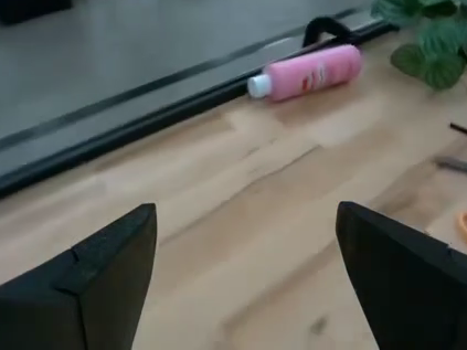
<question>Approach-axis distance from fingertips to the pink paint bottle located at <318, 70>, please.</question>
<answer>Around 38.6 cm to go.</answer>
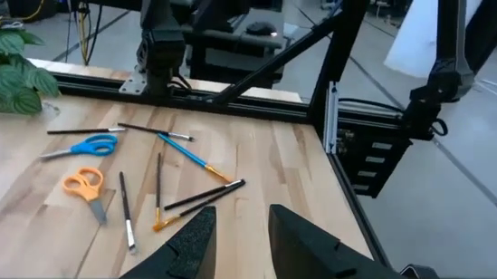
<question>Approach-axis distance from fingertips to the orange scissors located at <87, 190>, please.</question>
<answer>Around 28.0 cm to go.</answer>
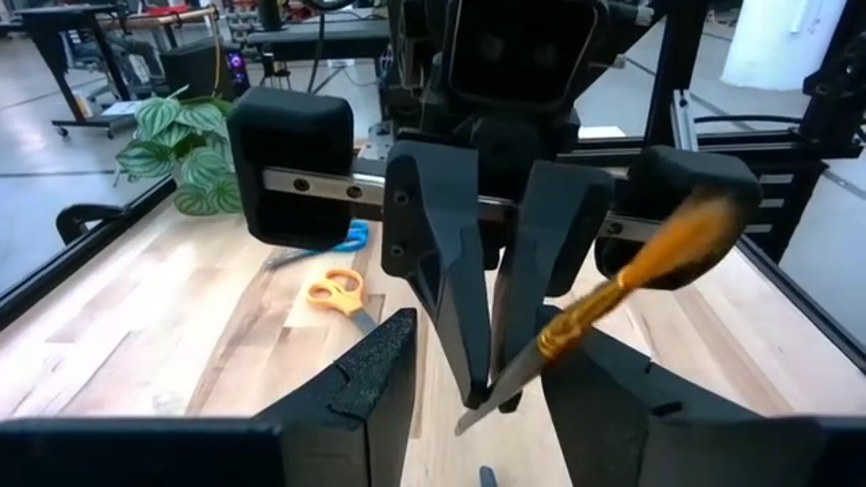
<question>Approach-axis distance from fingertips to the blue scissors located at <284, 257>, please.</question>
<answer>Around 35.5 cm to go.</answer>
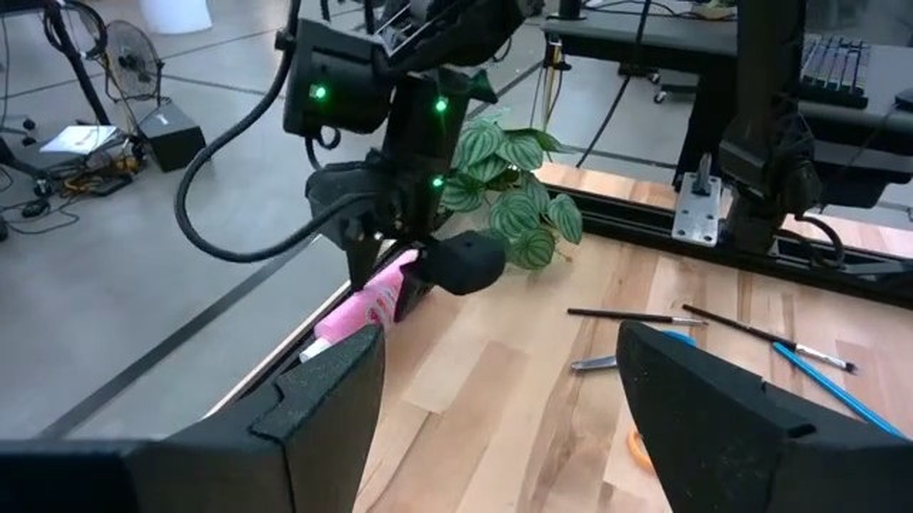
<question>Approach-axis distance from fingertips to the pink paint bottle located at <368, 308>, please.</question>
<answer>Around 28.8 cm to go.</answer>
